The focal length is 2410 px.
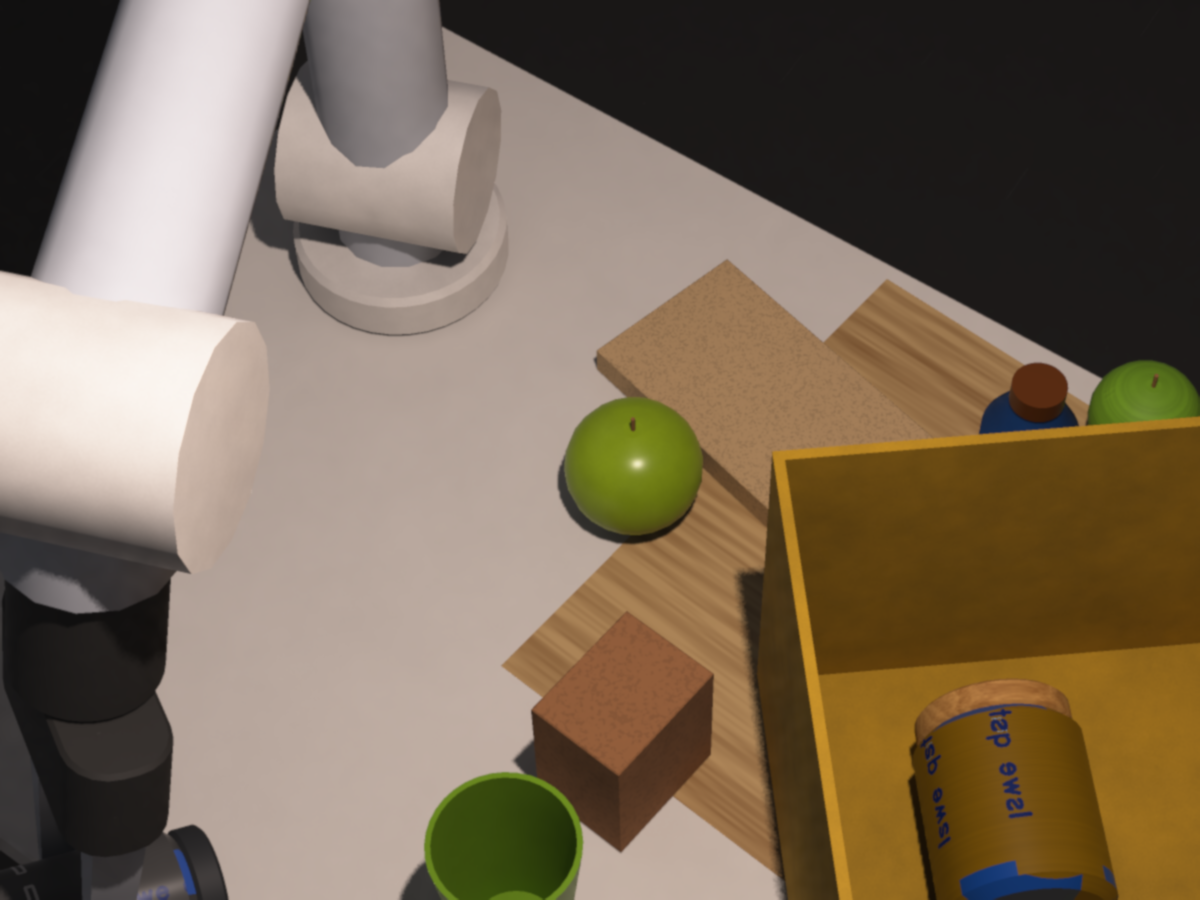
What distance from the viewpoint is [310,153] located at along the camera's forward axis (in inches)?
55.01

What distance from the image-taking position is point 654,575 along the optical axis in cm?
137.9

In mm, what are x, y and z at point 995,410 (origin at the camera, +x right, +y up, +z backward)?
(215, 21, -1311)

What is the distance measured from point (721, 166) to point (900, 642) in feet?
4.527

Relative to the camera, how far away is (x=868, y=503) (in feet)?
3.923

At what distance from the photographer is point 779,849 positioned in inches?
50.47

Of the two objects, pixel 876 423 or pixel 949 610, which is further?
pixel 876 423

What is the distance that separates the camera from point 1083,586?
1.281m

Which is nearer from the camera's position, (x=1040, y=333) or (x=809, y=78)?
(x=1040, y=333)

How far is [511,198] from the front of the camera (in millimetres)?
1541

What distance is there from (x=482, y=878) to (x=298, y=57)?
1.654 metres

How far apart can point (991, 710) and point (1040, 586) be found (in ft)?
0.288

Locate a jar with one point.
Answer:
[1009, 796]

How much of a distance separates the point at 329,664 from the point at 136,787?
1.128ft

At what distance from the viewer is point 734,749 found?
131.6cm

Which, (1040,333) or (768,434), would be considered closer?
(768,434)

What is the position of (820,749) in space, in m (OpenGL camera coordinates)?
(0.098, -0.133, -1.070)

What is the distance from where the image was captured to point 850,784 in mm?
1299
